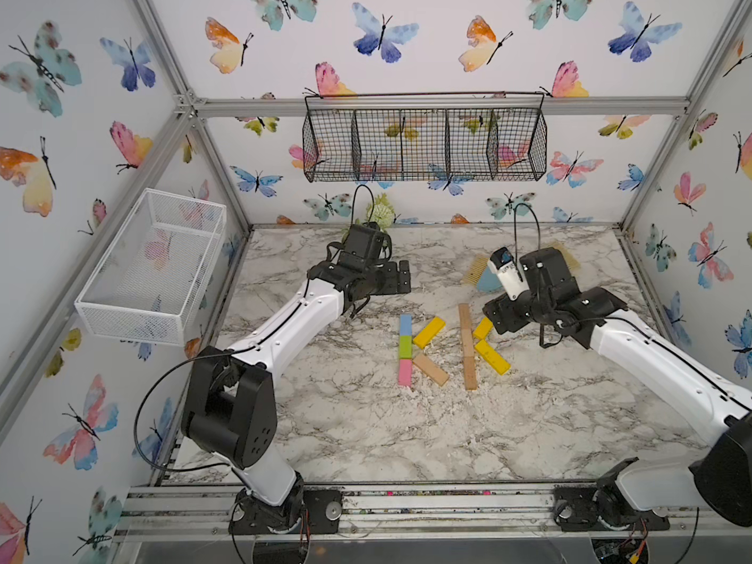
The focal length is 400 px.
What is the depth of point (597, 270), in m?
1.130
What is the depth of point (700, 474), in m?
0.457
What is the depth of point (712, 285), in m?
0.918
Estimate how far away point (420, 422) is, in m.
0.862
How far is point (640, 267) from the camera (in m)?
1.198
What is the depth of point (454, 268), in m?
1.133
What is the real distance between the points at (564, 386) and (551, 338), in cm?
12.0
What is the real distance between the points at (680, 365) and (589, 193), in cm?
79.4
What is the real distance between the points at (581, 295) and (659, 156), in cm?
68.5
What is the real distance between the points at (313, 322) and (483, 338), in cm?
53.5
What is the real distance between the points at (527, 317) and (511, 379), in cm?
28.6
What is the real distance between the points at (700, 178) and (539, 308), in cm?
62.4
